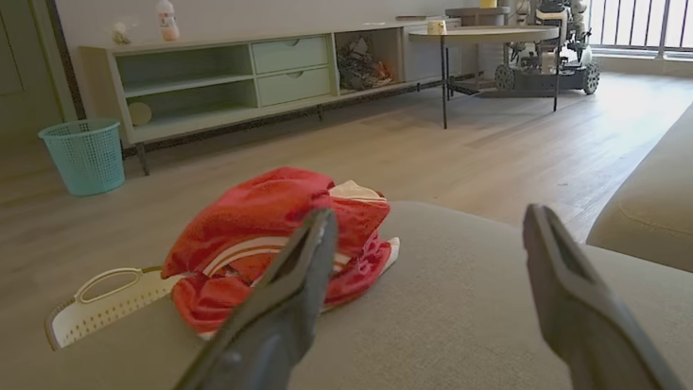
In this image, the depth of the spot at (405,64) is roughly 96 in.
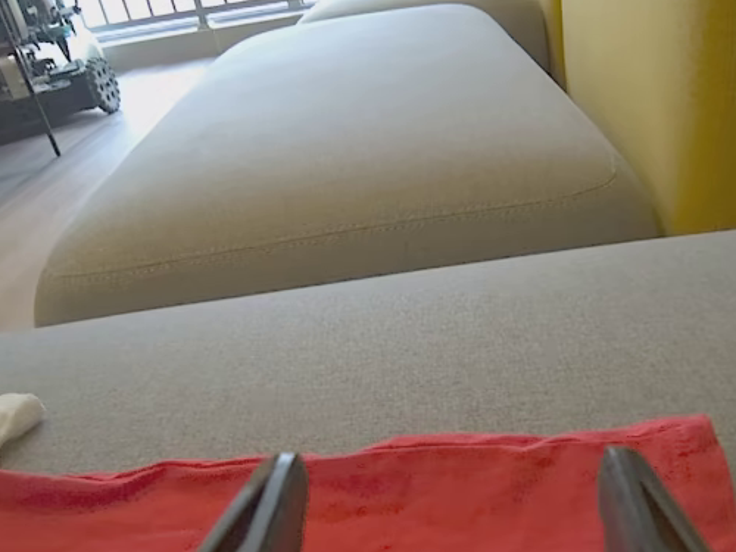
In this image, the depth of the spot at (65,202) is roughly 76 in.
